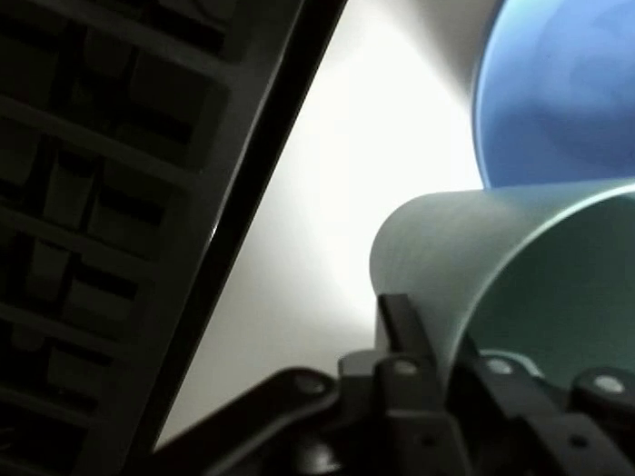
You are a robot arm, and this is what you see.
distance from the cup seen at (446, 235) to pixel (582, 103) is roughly 17.9 cm
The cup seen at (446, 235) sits 17.5 cm from the camera.
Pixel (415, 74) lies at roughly 31.2 cm from the camera.
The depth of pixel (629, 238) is 19.6 cm.
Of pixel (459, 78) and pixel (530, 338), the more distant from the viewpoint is pixel (459, 78).
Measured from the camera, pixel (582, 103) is 31.6 cm away.
